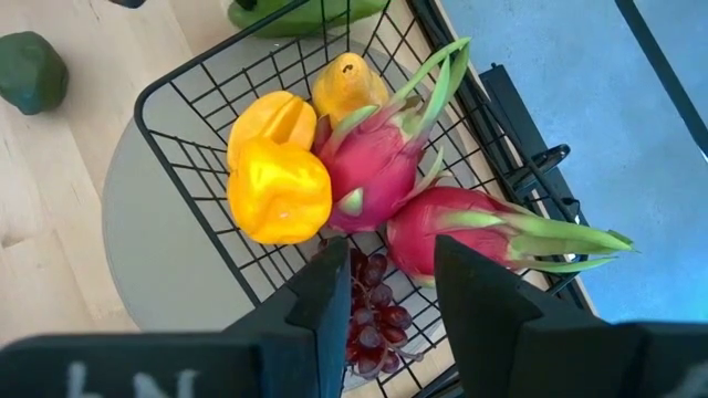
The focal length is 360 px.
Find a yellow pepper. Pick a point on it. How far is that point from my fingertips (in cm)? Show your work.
Where the fingertips would meet: pixel (385, 258), depth ≈ 10.9 cm
Yellow pepper: pixel (276, 181), depth ≈ 24.2 cm
Ahead = object depth - fingertip depth = 24.2 - 10.9 = 13.3 cm
Right of the fingertips ≈ -6.0 cm
Down from the fingertips ≈ -2.9 cm
Distance = √(ahead² + right² + down²) = √(13.3² + (-6.0)² + (-2.9)²) = 14.9 cm
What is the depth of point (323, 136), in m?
0.329
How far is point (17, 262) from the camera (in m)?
0.331
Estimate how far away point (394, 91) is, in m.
0.377
